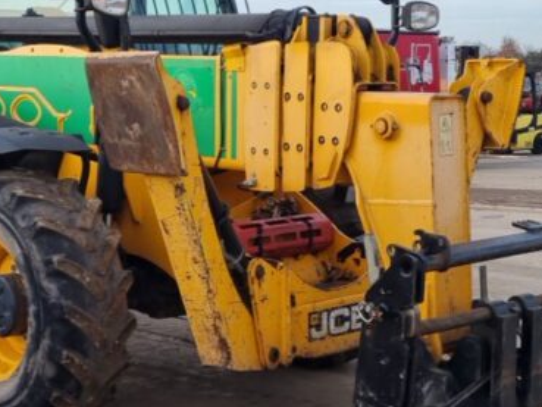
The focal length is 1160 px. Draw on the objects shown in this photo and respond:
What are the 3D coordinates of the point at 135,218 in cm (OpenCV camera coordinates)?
(-63, 7, 537)

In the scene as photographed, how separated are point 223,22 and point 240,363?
167cm

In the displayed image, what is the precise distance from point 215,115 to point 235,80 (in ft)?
0.63

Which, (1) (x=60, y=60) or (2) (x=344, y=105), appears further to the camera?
(1) (x=60, y=60)

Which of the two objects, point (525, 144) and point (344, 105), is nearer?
point (344, 105)

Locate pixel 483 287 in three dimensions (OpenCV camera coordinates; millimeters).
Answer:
(842, 332, 4615)

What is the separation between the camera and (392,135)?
176 inches

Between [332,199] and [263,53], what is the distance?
1.05 metres

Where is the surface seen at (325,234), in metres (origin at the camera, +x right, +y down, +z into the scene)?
(0.25, 0.14, 5.42)

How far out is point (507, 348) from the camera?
428 centimetres

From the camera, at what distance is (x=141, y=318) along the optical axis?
789cm

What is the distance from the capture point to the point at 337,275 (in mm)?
5396

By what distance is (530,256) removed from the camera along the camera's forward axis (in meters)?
10.8

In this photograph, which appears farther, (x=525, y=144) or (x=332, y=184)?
(x=525, y=144)

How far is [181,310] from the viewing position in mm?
5534

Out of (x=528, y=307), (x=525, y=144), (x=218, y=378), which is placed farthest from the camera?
(x=525, y=144)

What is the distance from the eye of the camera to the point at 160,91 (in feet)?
15.4

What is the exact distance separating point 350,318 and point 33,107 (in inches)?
77.4

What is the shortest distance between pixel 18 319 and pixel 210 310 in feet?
2.82

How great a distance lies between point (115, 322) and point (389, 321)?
4.39 ft

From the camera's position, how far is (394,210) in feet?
14.7

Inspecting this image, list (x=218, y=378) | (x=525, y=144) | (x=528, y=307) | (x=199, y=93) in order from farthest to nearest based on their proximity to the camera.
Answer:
(x=525, y=144) → (x=218, y=378) → (x=199, y=93) → (x=528, y=307)

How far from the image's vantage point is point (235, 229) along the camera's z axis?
4.98 m
